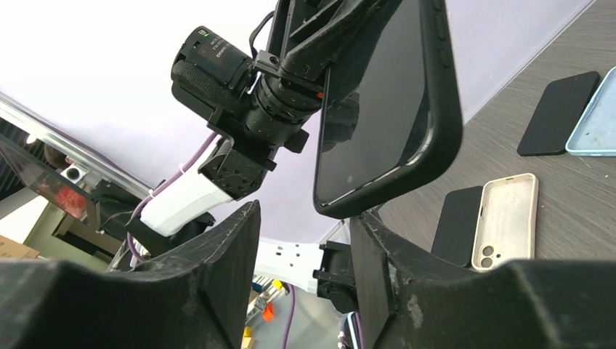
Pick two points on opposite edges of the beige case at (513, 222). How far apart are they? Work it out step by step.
Actual span: about 7.9 cm
Endpoints: (477, 220), (535, 224)
Span in pixels = sqrt((535 - 477)^2 + (224 - 220)^2) = 58 px
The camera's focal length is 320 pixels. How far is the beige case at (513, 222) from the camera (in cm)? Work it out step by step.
Depth = focal length * actual span / span in pixels = 320 * 7.9 / 58 = 43.6 cm
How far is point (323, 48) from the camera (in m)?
0.168
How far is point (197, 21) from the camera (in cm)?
61.1
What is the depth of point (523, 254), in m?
0.390
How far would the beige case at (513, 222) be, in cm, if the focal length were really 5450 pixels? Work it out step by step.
Depth = focal length * actual span / span in pixels = 5450 * 7.9 / 58 = 742.3 cm
